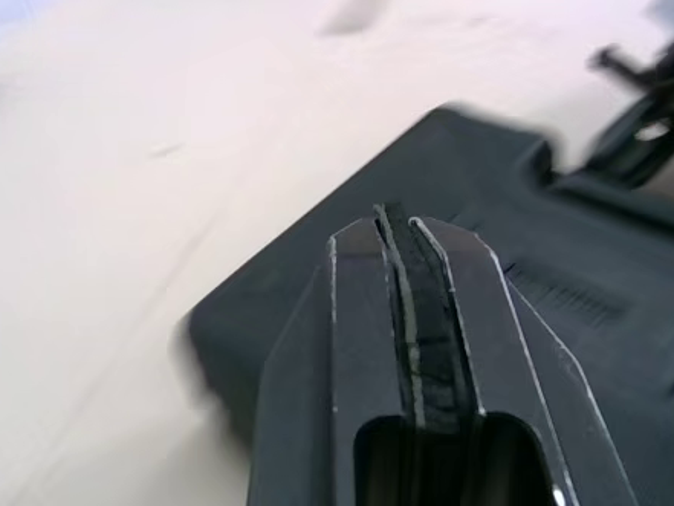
Q: Please tell me the depth of the surface at (544, 188) as seen from the camera.
A: Approximately 8.9 inches
Q: the depth at the surface at (482, 349)?
A: Approximately 2.4 inches
Q: Looking at this photo, what's the depth of the case lid at (668, 381)?
A: Approximately 6.1 inches
